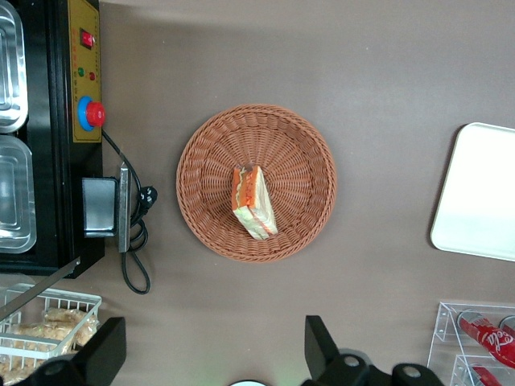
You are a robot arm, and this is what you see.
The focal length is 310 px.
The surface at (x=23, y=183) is 0.125m above the table.
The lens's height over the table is 0.620m.
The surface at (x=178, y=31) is 0.000m above the table.
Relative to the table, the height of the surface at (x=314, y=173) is 0.023m.
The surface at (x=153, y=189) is 0.019m above the table.
